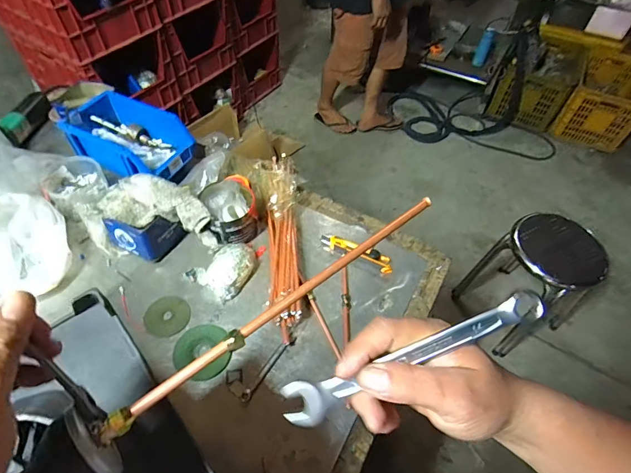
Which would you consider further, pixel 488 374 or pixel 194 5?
pixel 194 5

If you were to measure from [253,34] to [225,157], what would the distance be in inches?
60.22

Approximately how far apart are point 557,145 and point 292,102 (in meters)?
1.565

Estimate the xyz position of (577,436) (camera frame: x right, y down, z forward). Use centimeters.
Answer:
(18.5, 14.1, 27.4)

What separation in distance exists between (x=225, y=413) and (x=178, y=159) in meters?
0.555

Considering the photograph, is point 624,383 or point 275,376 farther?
point 624,383

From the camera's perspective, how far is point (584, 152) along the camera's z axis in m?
2.275

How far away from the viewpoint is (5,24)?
1.485 metres

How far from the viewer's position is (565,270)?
1.293 meters

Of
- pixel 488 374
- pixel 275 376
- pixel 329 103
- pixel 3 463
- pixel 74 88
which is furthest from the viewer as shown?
pixel 329 103

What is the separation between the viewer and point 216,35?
1.841 m

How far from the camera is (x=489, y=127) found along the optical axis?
7.885 ft

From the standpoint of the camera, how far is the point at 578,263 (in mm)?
1278

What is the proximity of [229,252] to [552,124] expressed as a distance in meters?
2.276

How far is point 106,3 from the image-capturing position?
132.3 cm

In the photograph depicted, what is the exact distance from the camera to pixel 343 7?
167.5 centimetres

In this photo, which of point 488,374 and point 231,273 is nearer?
point 488,374

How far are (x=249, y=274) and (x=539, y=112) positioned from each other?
2.249 meters

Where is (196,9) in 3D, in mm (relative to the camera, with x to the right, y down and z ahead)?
(-521, -992, 1681)

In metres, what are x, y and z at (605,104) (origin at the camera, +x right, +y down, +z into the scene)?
(1.579, -0.717, 2.125)

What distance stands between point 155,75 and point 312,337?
58.97 inches

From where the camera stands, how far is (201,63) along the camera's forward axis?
1.839 meters

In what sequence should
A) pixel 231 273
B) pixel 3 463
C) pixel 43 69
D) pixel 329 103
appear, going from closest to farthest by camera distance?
1. pixel 3 463
2. pixel 231 273
3. pixel 43 69
4. pixel 329 103
